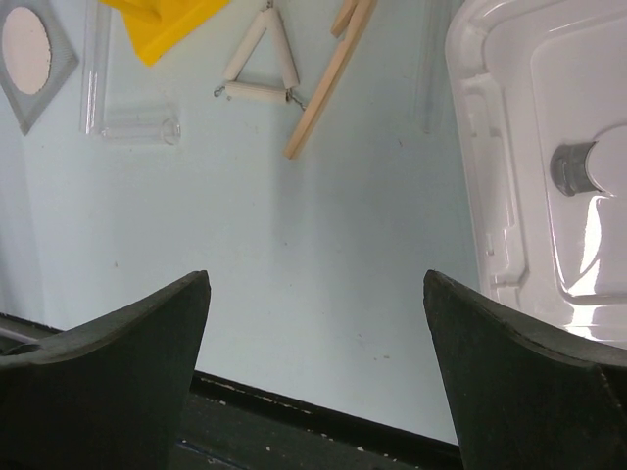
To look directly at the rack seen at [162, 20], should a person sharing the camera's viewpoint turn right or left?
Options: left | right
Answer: left
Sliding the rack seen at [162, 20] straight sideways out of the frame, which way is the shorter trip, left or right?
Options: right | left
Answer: left
